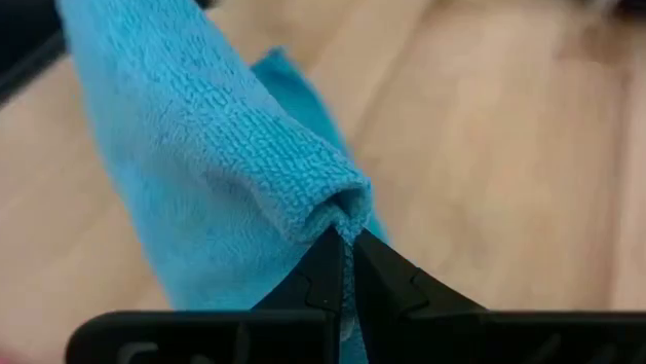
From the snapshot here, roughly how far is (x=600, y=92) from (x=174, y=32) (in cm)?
23.8

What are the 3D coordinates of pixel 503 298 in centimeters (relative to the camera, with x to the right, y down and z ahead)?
(7.9, 5.1, 14.5)

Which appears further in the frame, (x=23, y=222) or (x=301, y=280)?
(x=23, y=222)

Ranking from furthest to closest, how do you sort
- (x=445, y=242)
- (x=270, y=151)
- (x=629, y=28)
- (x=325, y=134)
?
(x=629, y=28), (x=325, y=134), (x=445, y=242), (x=270, y=151)

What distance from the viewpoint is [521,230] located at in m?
0.160

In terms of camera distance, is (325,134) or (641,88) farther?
(641,88)

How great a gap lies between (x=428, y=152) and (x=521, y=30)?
0.421ft

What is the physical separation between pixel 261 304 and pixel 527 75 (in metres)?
0.223

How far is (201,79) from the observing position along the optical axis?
12.1cm

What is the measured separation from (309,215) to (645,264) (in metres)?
0.162

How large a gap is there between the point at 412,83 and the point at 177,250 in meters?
0.161

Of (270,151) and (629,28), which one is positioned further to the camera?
(629,28)

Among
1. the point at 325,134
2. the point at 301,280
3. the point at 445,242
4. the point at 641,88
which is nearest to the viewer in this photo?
the point at 301,280

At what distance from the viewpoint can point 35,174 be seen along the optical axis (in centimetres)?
17.4

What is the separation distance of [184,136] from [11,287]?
11.5cm

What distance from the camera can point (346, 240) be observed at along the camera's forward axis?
0.317 ft

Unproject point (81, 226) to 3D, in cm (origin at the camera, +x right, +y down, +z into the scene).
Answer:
(-11.8, 2.2, 16.0)

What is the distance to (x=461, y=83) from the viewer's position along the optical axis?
206mm

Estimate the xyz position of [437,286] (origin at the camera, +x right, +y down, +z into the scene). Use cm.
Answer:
(2.3, 2.1, 6.8)

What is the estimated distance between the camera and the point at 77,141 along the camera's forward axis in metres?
0.184

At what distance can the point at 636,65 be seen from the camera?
21.4 cm

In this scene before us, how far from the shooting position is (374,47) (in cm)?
22.1

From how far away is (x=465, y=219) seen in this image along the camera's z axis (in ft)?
0.535
